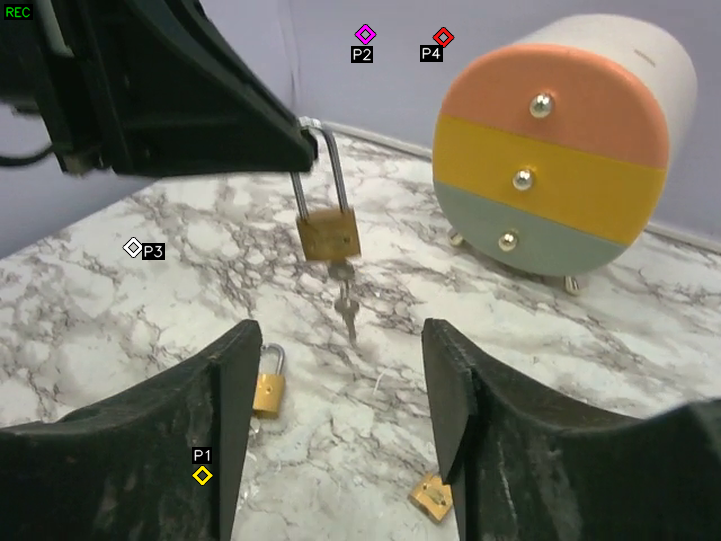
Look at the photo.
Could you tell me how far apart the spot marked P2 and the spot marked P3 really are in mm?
504 millimeters
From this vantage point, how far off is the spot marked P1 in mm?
90 millimeters
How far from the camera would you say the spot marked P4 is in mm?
659 millimeters
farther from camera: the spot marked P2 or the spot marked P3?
The spot marked P2
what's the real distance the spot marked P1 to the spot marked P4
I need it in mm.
709 millimeters
